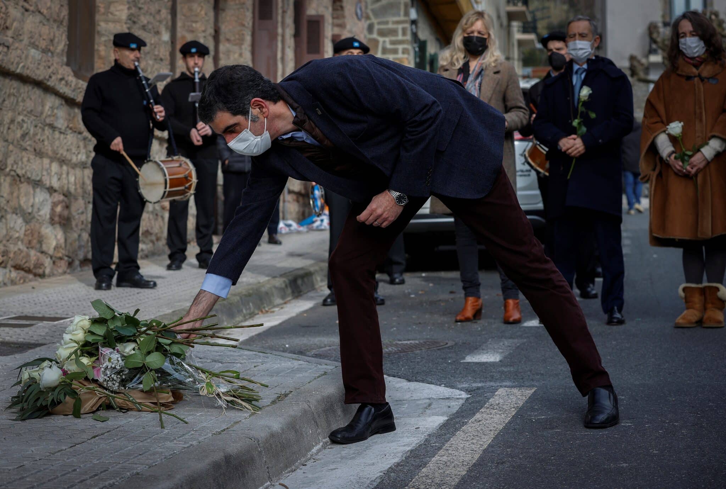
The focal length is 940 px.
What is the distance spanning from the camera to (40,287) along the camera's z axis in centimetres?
790

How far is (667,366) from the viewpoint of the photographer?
4.96 metres

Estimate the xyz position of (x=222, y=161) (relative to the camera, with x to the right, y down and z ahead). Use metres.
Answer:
(-1.58, -0.93, 10.55)

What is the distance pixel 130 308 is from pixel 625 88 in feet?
12.6

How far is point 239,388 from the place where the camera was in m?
3.94

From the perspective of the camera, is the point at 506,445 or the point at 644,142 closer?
the point at 506,445

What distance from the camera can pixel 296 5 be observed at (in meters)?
16.5

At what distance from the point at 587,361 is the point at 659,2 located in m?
46.2

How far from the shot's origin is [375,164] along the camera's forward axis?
3574mm

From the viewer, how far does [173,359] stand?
151 inches

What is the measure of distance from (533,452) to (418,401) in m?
1.03

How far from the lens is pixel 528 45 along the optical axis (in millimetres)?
54969

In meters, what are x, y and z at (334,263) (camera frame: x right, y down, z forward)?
(-0.12, 0.08, 3.86)

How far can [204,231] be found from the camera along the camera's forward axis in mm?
9836

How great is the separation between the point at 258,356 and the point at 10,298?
10.1 feet

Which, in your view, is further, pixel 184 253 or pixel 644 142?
pixel 184 253

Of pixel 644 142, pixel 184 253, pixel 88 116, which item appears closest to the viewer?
pixel 644 142

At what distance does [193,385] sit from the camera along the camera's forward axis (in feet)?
12.6

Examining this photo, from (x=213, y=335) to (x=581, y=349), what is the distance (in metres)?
1.51

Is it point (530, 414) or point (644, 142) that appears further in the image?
point (644, 142)

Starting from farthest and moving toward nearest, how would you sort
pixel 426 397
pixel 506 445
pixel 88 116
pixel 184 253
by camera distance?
pixel 184 253, pixel 88 116, pixel 426 397, pixel 506 445

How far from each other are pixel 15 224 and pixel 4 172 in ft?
1.56

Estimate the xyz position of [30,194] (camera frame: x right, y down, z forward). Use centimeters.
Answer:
(-292, -44, 824)
